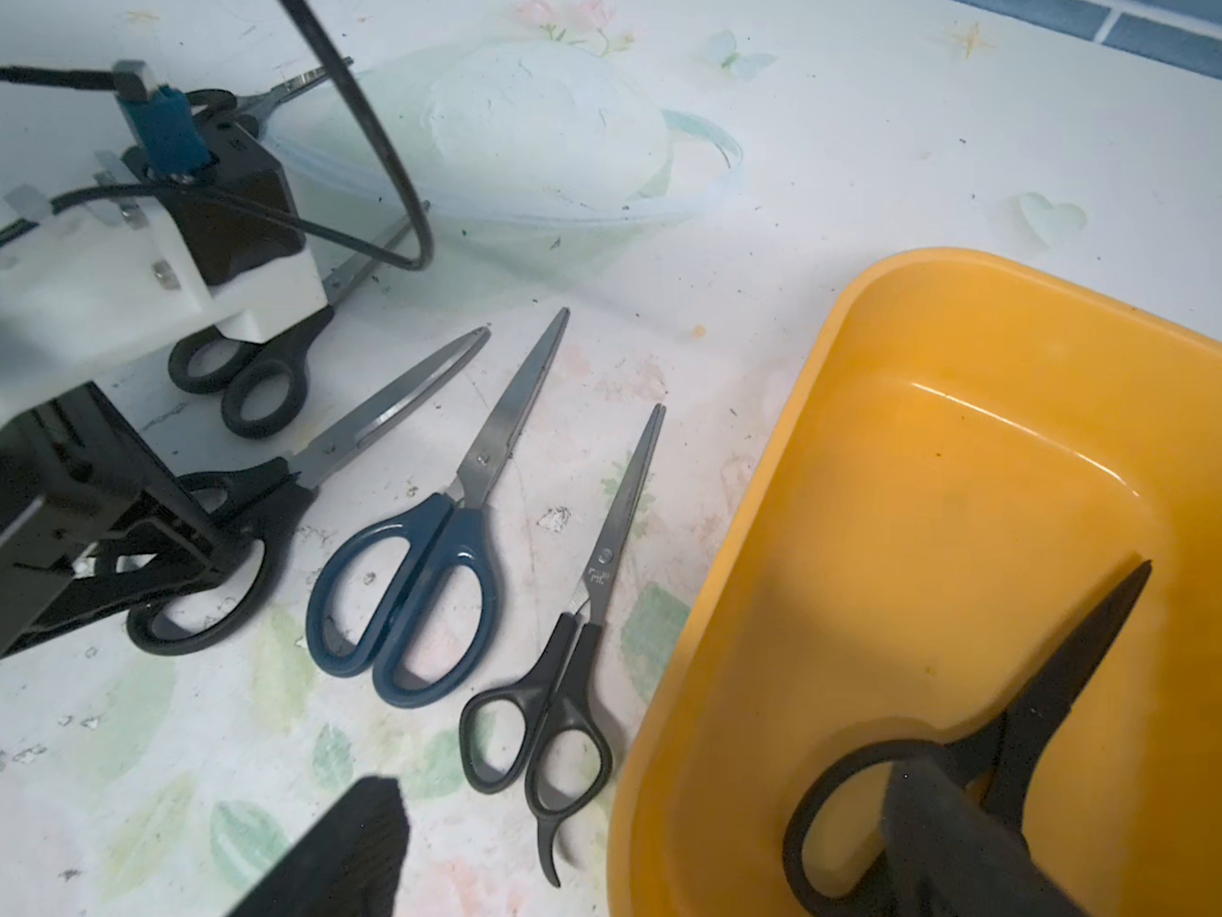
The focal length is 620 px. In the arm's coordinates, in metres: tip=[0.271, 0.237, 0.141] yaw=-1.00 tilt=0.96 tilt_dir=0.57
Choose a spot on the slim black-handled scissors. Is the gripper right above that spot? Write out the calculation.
Slim black-handled scissors: pixel (577, 661)
Going straight down, the gripper lands at: (630, 794)
Error right in the picture ≈ -0.020 m
Error up in the picture ≈ 0.040 m
Picture right, in the arm's axes = (cos(yaw), sin(yaw)) = (cos(-1.00), sin(-1.00)) = (0.540, -0.841)
Picture up, in the arm's axes = (-sin(yaw), cos(yaw)) = (0.841, 0.540)
Move = error right * picture right + error up * picture up = -0.020 * (0.540, -0.841) + 0.040 * (0.841, 0.540) = (0.023, 0.038) m
Target = tip + move = (0.271, 0.237) + (0.023, 0.038) = (0.294, 0.275) m
Distance to move = sqrt(0.023^2 + 0.038^2) = 0.044 m
Lined up (within 0.02 m)? 0.044 >= 0.02, so no
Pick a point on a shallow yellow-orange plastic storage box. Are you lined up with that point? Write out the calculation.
Shallow yellow-orange plastic storage box: pixel (979, 460)
Going straight down, the gripper lands at: (630, 794)
Error right in the picture ≈ 0.146 m
Error up in the picture ≈ 0.117 m
Picture right, in the arm's axes = (cos(yaw), sin(yaw)) = (cos(-1.00), sin(-1.00)) = (0.540, -0.841)
Picture up, in the arm's axes = (-sin(yaw), cos(yaw)) = (0.841, 0.540)
Move = error right * picture right + error up * picture up = 0.146 * (0.540, -0.841) + 0.117 * (0.841, 0.540) = (0.177, -0.060) m
Target = tip + move = (0.271, 0.237) + (0.177, -0.060) = (0.448, 0.177) m
Distance to move = sqrt(0.177^2 + (-0.060)^2) = 0.187 m
Lined up (within 0.02 m)? 0.187 >= 0.02, so no
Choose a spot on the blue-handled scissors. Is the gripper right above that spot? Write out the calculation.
Blue-handled scissors: pixel (425, 573)
Going straight down, the gripper lands at: (630, 794)
Error right in the picture ≈ -0.077 m
Error up in the picture ≈ 0.069 m
Picture right, in the arm's axes = (cos(yaw), sin(yaw)) = (cos(-1.00), sin(-1.00)) = (0.540, -0.841)
Picture up, in the arm's axes = (-sin(yaw), cos(yaw)) = (0.841, 0.540)
Move = error right * picture right + error up * picture up = -0.077 * (0.540, -0.841) + 0.069 * (0.841, 0.540) = (0.016, 0.102) m
Target = tip + move = (0.271, 0.237) + (0.016, 0.102) = (0.287, 0.339) m
Distance to move = sqrt(0.016^2 + 0.102^2) = 0.103 m
Lined up (within 0.02 m)? 0.103 >= 0.02, so no
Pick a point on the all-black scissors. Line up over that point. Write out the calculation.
All-black scissors: pixel (1066, 691)
Going straight down, the gripper lands at: (630, 794)
Error right in the picture ≈ 0.152 m
Error up in the picture ≈ 0.031 m
Picture right, in the arm's axes = (cos(yaw), sin(yaw)) = (cos(-1.00), sin(-1.00)) = (0.540, -0.841)
Picture up, in the arm's axes = (-sin(yaw), cos(yaw)) = (0.841, 0.540)
Move = error right * picture right + error up * picture up = 0.152 * (0.540, -0.841) + 0.031 * (0.841, 0.540) = (0.108, -0.111) m
Target = tip + move = (0.271, 0.237) + (0.108, -0.111) = (0.379, 0.126) m
Distance to move = sqrt(0.108^2 + (-0.111)^2) = 0.155 m
Already lined up (within 0.02 m)? 0.155 >= 0.02, so no
